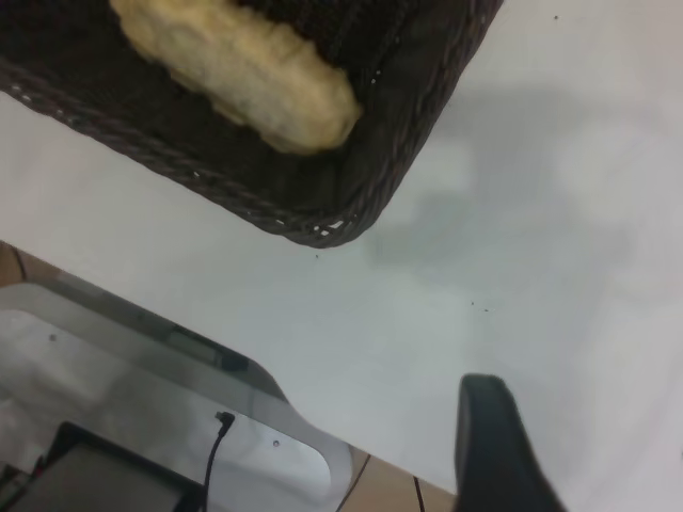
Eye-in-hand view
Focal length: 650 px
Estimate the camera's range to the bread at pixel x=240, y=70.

352 millimeters

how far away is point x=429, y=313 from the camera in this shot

429 millimeters

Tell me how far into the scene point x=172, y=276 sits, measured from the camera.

442 millimeters

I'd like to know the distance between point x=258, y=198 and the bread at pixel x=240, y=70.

77 millimeters

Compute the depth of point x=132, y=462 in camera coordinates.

707 millimeters

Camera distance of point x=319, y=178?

361 millimeters

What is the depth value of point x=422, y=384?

439 millimeters

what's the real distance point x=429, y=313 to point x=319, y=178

127 millimeters

